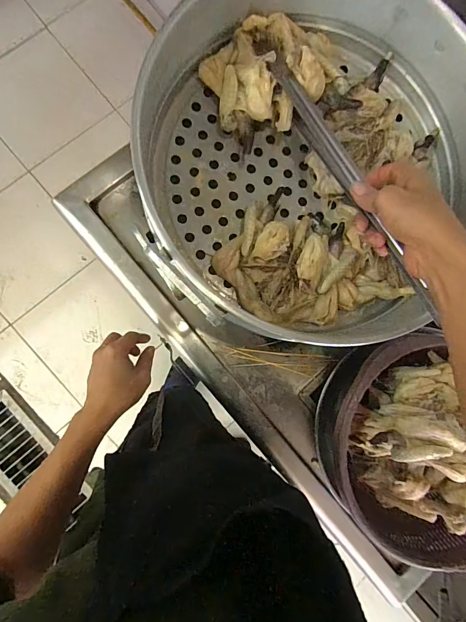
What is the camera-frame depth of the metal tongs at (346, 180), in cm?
39.8
